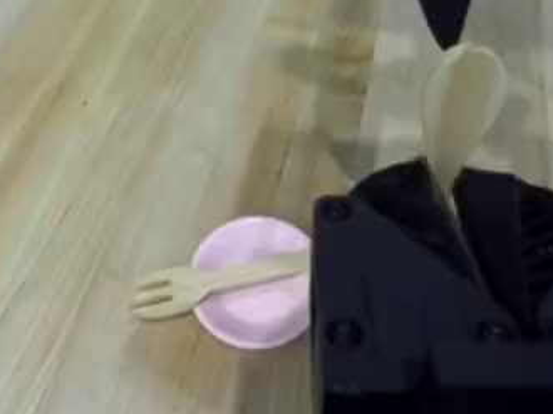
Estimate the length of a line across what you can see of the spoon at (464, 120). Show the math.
Real size ~ 2.1 cm
Endpoints: (426, 103), (486, 130)
Size in the image = sqrt((486 - 426)**2 + (130 - 103)**2) = 66 px
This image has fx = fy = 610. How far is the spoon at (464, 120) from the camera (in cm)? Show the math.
Distance = focal length * real size / size in the image = 610 * 2.1 / 66 = 19.4 cm
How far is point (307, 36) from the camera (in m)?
0.49
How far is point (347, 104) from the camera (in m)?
0.45
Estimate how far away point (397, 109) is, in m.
0.45
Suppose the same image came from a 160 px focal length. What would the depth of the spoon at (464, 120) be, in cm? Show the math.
Distance = focal length * real size / size in the image = 160 * 2.1 / 66 = 5.1 cm
